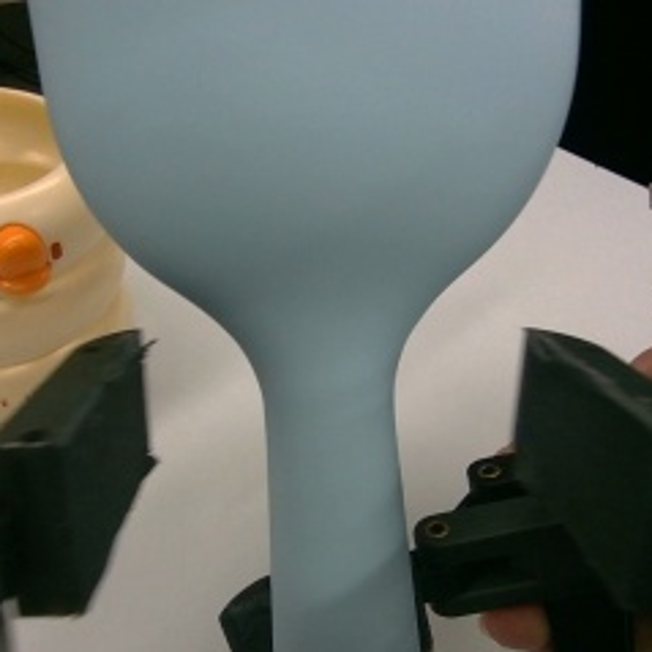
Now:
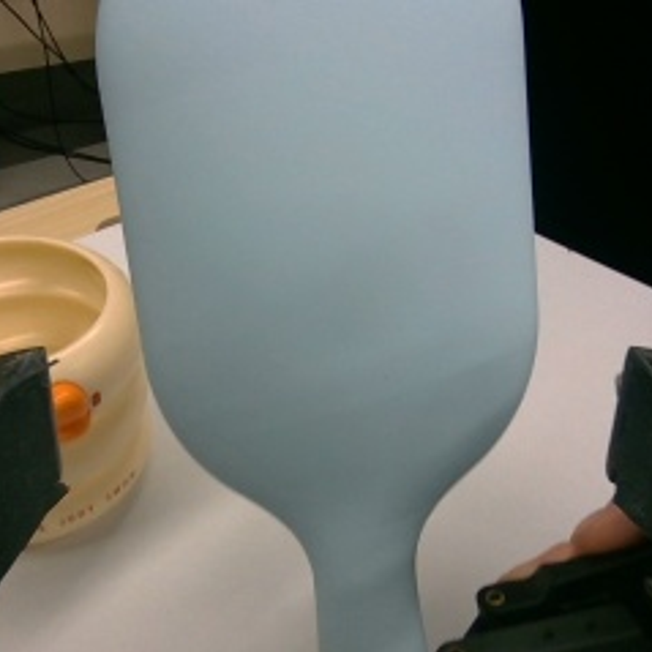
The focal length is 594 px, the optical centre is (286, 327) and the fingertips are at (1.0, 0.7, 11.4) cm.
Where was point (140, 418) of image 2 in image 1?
[119, 284]
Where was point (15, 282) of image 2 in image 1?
out of view
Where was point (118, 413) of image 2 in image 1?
[93, 277]
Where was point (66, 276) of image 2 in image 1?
[38, 140]
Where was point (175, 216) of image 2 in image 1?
out of view
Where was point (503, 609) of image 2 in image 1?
[497, 482]
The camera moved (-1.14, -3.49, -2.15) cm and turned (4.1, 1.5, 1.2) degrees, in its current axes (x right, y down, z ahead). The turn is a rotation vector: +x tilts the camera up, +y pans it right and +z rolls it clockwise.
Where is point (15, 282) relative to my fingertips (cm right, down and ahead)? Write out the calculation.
Same point in image 1: out of view, so can't triangulate
Estimated depth: about 26.3 cm
Right of the camera = (x - centre x) * depth / focal length = (15 - 286) * 26.3 / 594 = -12.0 cm
Down from the camera = (y - centre y) * depth / focal length = (282 - 327) * 26.3 / 594 = -2.0 cm
From the fingertips = (right, down, depth) - fingertips = (-12.0, -2.0, 26.3) - (1.0, 0.7, 11.4) = (-13.0, -2.7, 14.9) cm
Between the fingers? no
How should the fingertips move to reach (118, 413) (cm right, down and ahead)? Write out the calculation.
Same point in image 1: (93, 277)
Lens distortion: small
Without the rotation = (93, 277) rotated by (-4.1, -1.5, -1.2) degrees = (76, 324)
Shift in y = 324 - 413 = -89 px
Pixels from centre = 324 - 327 = -3 px
Depth = (focal length * move down - pixels from centre * move ahead) / shift = (594 * (-3.49) - (-3) * (-2.15)) / (-89) = (-2073.06 - 6.45) / (-89) = -2079.51 / (-89) = 23.4 cm
Right of the camera = (x - centre x) * depth / focal length = (118 - 286) * 23.4 / 594 = -6.6 cm
Down from the camera = (y - centre y) * depth / focal length = (413 - 327) * 23.4 / 594 = 3.4 cm
From the fingertips = (right, down, depth) - fingertips = (-6.6, 3.4, 23.4) - (1.0, 0.7, 11.4) = (-7.6, 2.7, 12.0) cm
Between the fingers? no
